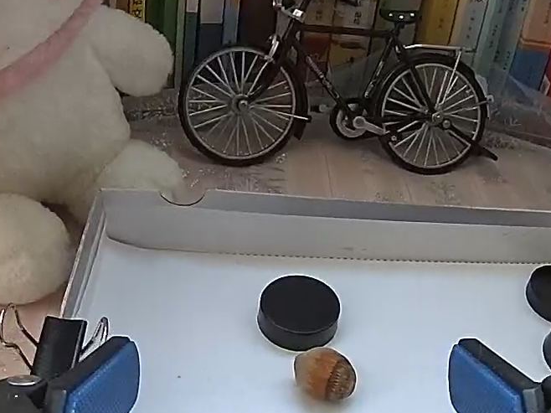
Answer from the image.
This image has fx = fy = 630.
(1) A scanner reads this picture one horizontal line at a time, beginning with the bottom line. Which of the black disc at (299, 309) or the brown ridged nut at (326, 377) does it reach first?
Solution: the brown ridged nut
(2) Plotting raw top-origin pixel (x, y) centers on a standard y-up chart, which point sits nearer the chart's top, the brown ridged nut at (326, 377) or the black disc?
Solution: the brown ridged nut
